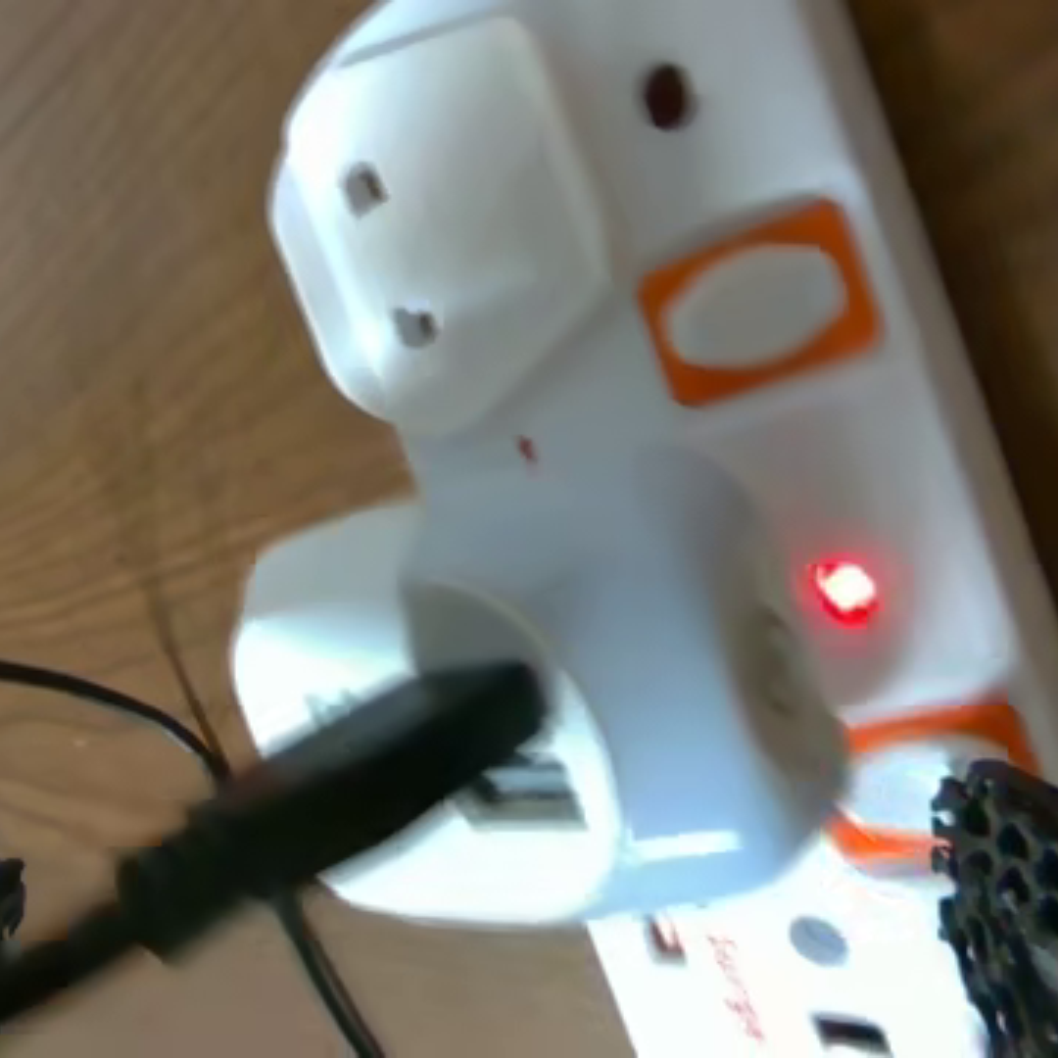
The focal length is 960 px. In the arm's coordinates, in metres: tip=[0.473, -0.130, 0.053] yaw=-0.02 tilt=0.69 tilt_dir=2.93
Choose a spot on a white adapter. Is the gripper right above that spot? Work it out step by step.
White adapter: pixel (592, 706)
Spot straight below the gripper: (461, 851)
Offset right in the image ≈ 0.016 m
Offset up in the image ≈ 0.022 m
Image right, in the arm's axes = (cos(yaw), sin(yaw)) = (cos(-0.02), sin(-0.02)) = (1.000, -0.020)
Image up, in the arm's axes = (-sin(yaw), cos(yaw)) = (0.020, 1.000)
Move = offset right × image right + offset up × image up = 0.016 × (1.000, -0.020) + 0.022 × (0.020, 1.000) = (0.016, 0.022) m
Target = tip + move = (0.473, -0.130) + (0.016, 0.022) = (0.489, -0.108) m
Length of the move = √(0.016² + 0.022²) = 0.027 m
Lined up (within 0.02 m)? 0.027 ≥ 0.02, so no
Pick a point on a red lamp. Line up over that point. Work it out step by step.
Red lamp: pixel (841, 589)
Spot straight below the gripper: (461, 851)
Offset right in the image ≈ 0.024 m
Offset up in the image ≈ 0.025 m
Image right, in the arm's axes = (cos(yaw), sin(yaw)) = (cos(-0.02), sin(-0.02)) = (1.000, -0.020)
Image up, in the arm's axes = (-sin(yaw), cos(yaw)) = (0.020, 1.000)
Move = offset right × image right + offset up × image up = 0.024 × (1.000, -0.020) + 0.025 × (0.020, 1.000) = (0.025, 0.025) m
Target = tip + move = (0.473, -0.130) + (0.025, 0.025) = (0.498, -0.105) m
Length of the move = √(0.025² + 0.025²) = 0.035 m
Lined up already (within 0.02 m)? 0.035 ≥ 0.02, so no
